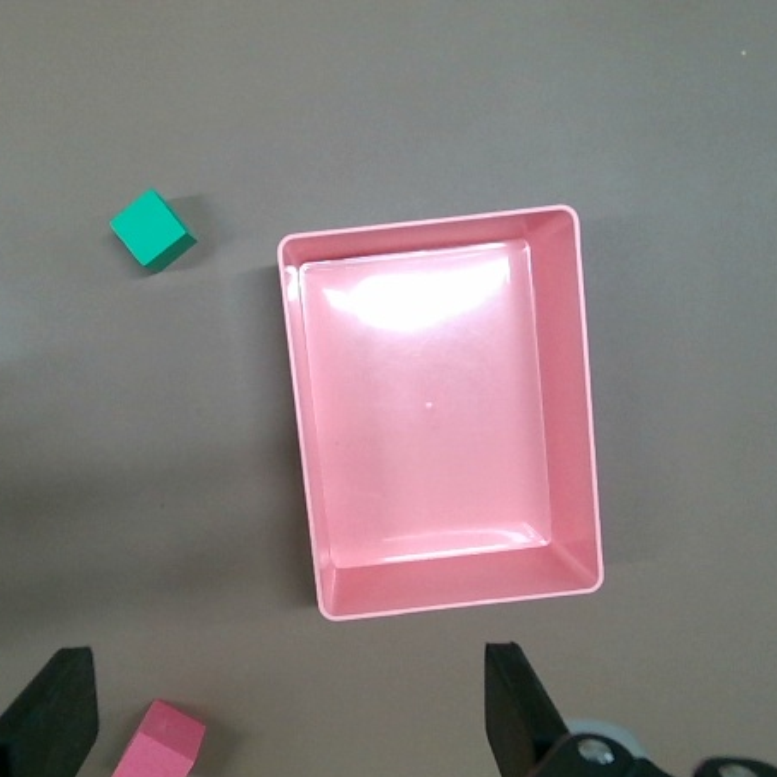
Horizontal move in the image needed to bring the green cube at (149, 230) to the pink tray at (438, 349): right.
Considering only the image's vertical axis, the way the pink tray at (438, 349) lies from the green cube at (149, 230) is down.
